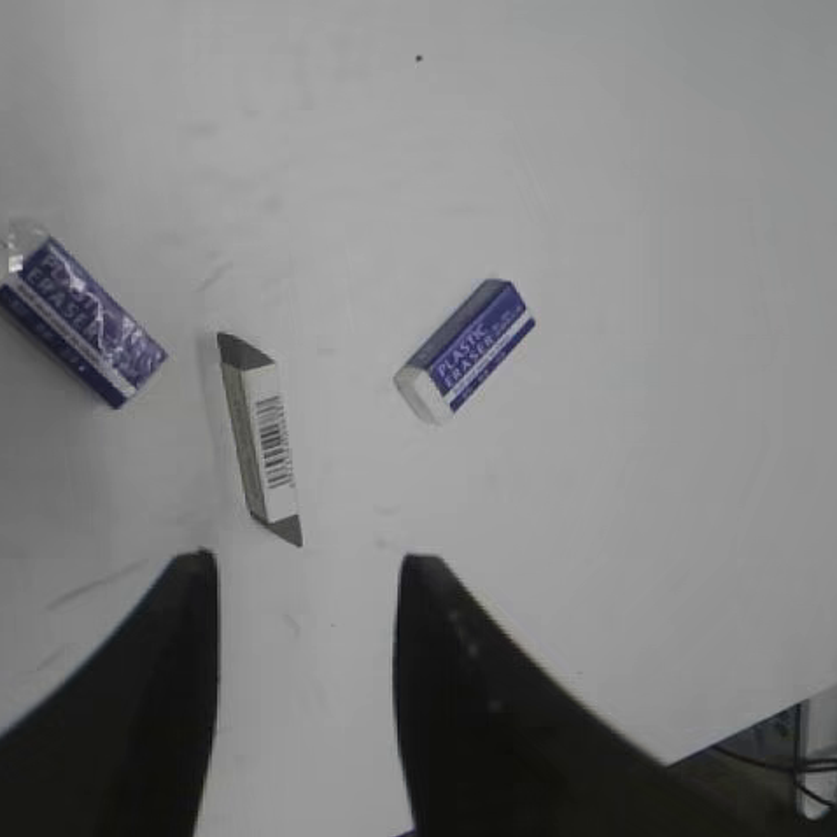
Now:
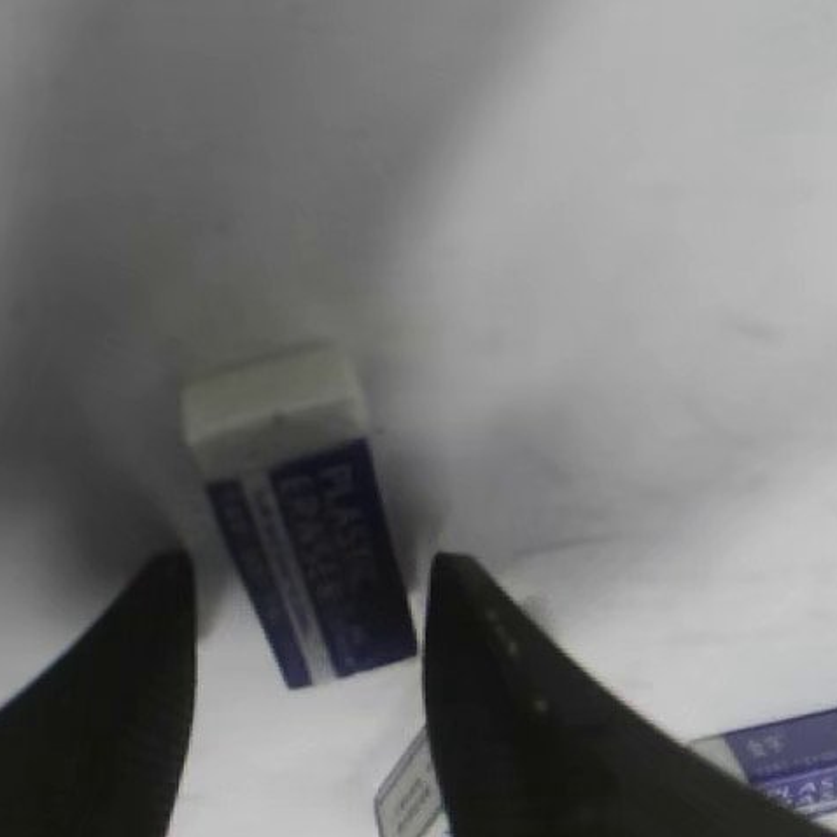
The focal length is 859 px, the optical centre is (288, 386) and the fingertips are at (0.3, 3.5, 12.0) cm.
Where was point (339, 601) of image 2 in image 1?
[100, 335]
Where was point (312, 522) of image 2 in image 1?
[56, 293]
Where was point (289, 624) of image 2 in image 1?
[88, 363]
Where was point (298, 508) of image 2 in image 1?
[44, 288]
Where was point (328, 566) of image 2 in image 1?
[80, 316]
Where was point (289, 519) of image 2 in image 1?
[44, 296]
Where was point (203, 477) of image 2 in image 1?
out of view
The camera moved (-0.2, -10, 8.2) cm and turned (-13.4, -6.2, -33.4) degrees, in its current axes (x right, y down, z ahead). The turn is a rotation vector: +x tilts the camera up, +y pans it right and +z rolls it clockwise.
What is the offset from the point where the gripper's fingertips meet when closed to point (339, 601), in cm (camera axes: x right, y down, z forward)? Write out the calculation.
In image 1: (100, 335)
Lens distortion: small
Corrected for the turn = (100, 335) rotated by (13.4, 6.2, 33.4) degrees = (303, 66)
Parallax in y = 66 - 601 = -535 px
Pixels from centre = 66 - 386 = -320 px
Depth = (focal length * move down - pixels from centre * move ahead) / parallax = (859 * (-10) - (-320) * 8.2) / (-535) = (-8590 - (-2624)) / (-535) = -5966 / (-535) = 11.2 cm
Right of the camera = (x - centre x) * depth / focal length = (339 - 288) * 11.2 / 859 = 0.7 cm
Down from the camera = (y - centre y) * depth / focal length = (601 - 386) * 11.2 / 859 = 2.8 cm
Offset = (right, down, depth) - fingertips = (0.7, 2.8, 11.2) - (0.3, 3.5, 12.0) = (0.4, -0.7, -0.8) cm
Between the fingers? yes
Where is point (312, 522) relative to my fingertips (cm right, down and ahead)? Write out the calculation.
In image 1: (56, 293)
Lens distortion: small
Corrected for the turn = (56, 293) rotated by (13.4, 6.2, 33.4) degrees = (288, 1)
Parallax in y = 1 - 522 = -521 px
Pixels from centre = 1 - 386 = -385 px
Depth = (focal length * move down - pixels from centre * move ahead) / parallax = (859 * (-10) - (-385) * 8.2) / (-521) = (-8590 - (-3157)) / (-521) = -5433 / (-521) = 10.4 cm
Right of the camera = (x - centre x) * depth / focal length = (312 - 288) * 10.4 / 859 = 0.3 cm
Down from the camera = (y - centre y) * depth / focal length = (522 - 386) * 10.4 / 859 = 1.6 cm
Offset = (right, down, depth) - fingertips = (0.3, 1.6, 10.4) - (0.3, 3.5, 12.0) = (0.0, -1.9, -1.6) cm
Between the fingers? no
